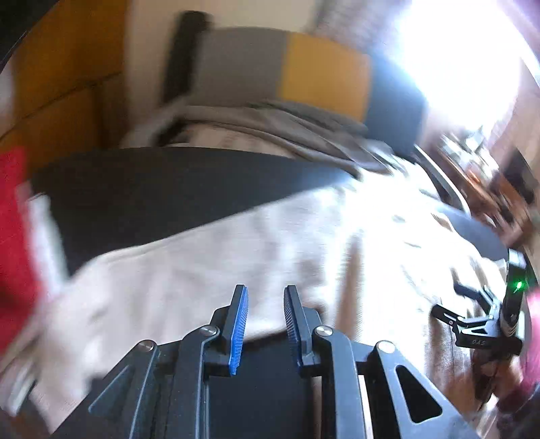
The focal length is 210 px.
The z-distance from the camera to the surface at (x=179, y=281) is 20.6cm.
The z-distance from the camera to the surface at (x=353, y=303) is 19.9cm.
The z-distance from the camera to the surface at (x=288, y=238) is 26.2cm.
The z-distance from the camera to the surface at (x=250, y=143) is 62.3cm.
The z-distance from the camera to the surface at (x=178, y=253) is 23.2cm.
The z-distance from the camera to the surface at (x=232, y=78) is 69.0cm.
